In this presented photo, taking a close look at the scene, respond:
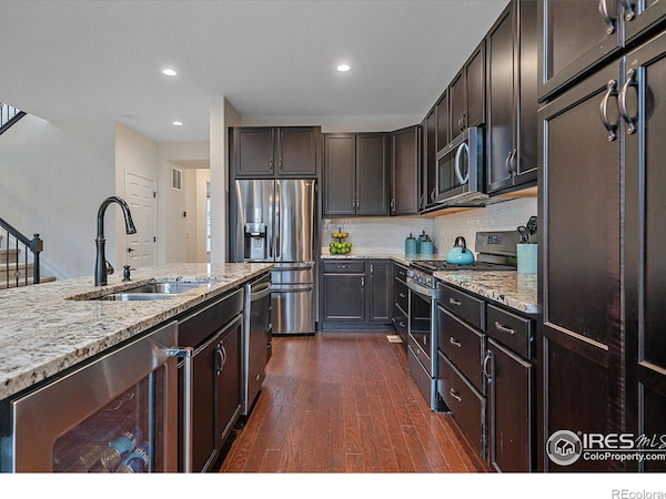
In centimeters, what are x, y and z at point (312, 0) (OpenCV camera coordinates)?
(-14, -171, 255)

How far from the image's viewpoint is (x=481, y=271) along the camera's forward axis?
243 cm

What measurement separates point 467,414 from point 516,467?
476 millimetres

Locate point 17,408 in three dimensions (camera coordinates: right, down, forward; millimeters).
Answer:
(-507, 256, 589)

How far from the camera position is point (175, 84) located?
3.97m

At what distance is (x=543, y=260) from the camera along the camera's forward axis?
122 cm

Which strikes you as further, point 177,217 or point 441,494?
point 177,217

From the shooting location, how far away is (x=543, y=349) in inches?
48.0

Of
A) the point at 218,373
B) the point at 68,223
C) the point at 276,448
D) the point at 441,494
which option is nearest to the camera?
the point at 441,494

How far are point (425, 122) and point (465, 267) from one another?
2013 mm

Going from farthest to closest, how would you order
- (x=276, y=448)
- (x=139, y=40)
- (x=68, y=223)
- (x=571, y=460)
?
(x=68, y=223) > (x=139, y=40) > (x=276, y=448) > (x=571, y=460)

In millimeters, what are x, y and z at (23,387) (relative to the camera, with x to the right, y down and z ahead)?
(-504, 225, 599)

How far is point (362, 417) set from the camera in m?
2.29

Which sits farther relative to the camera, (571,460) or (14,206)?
(14,206)

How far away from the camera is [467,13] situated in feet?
9.00

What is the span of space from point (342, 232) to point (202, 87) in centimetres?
240

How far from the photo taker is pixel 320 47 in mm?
3169

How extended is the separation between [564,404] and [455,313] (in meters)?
0.93

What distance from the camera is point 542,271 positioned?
4.02 ft

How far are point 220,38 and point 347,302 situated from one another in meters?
2.99

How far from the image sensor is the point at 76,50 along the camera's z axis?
10.6 feet

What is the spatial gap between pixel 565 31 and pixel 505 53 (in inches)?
43.3

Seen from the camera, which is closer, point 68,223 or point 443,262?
point 443,262
